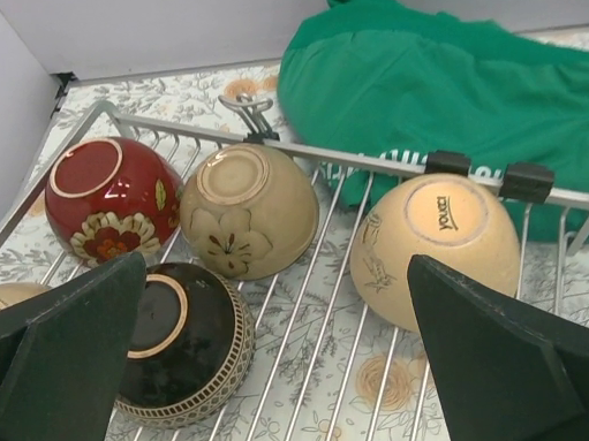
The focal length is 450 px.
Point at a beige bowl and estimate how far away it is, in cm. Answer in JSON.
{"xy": [442, 217], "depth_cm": 27.1}
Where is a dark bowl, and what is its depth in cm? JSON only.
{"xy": [193, 341], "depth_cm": 26.7}
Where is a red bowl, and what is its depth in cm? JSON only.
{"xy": [113, 194], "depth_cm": 33.3}
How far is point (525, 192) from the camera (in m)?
0.308
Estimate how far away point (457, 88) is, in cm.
38.7
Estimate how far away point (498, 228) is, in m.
0.263
